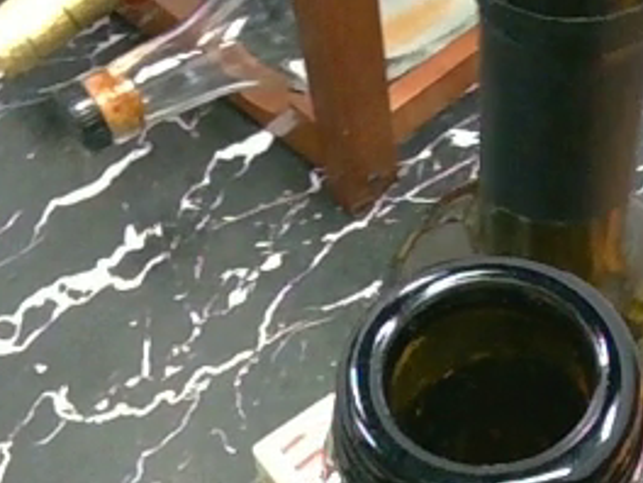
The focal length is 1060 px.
What's the depth of the spot at (261, 230) in this frame?
Maybe 49.0 centimeters.

How much farther than the spot at (576, 286) is the spot at (122, 257) from the camera?
Close to 39.2 centimeters.

Give me the range from the camera to the spot at (79, 440).
It's about 43.9 centimeters away.

